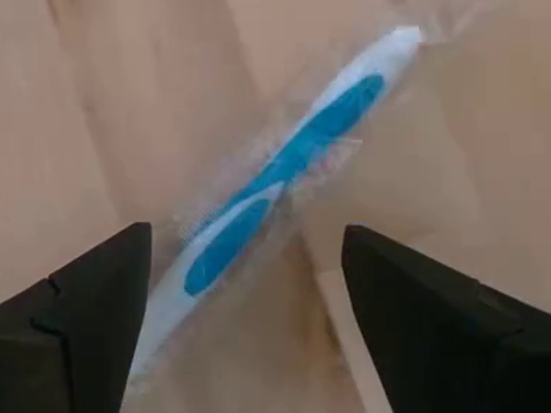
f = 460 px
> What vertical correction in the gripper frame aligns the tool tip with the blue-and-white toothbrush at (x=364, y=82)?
3.4 centimeters up
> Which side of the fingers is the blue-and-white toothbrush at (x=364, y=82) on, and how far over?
2.9 centimeters right
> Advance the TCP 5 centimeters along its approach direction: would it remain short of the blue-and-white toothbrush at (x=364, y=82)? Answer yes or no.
no
